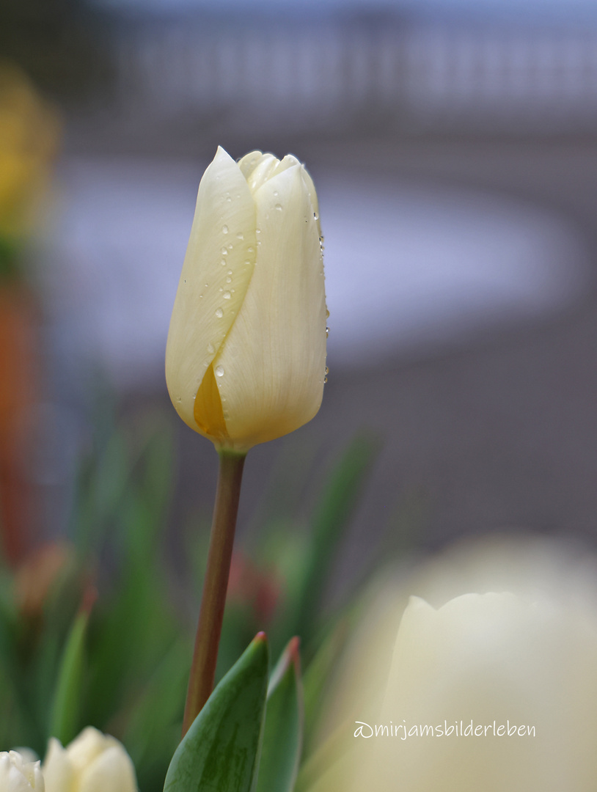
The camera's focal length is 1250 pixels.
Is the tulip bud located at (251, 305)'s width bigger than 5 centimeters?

no

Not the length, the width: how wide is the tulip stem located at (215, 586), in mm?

5 millimeters

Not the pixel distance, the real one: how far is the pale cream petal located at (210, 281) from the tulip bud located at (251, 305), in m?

My estimate is 0.009 meters.

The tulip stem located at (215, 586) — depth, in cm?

It's roughly 24.5 centimeters from the lens.

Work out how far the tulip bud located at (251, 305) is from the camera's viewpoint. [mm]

Close to 240 millimeters.

